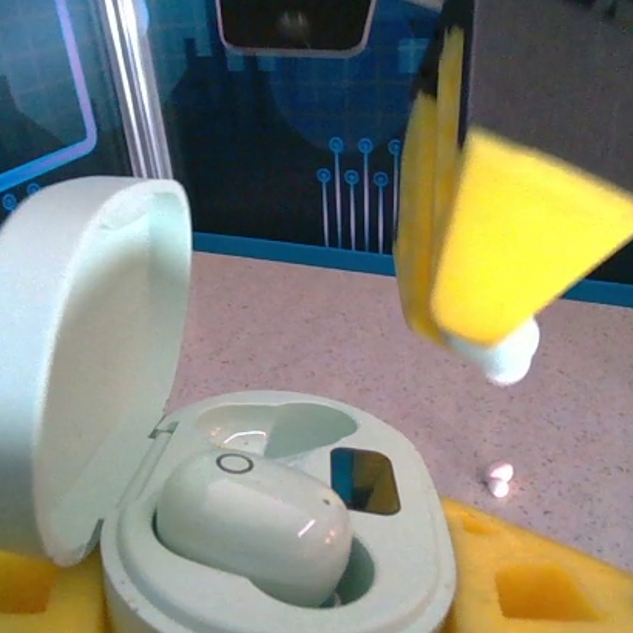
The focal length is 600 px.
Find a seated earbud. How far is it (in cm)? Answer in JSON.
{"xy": [247, 524], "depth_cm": 5.8}
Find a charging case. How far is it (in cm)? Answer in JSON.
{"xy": [255, 619], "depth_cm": 5.2}
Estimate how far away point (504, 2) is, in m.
0.107
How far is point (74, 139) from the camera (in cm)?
73.4
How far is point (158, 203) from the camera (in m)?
0.082
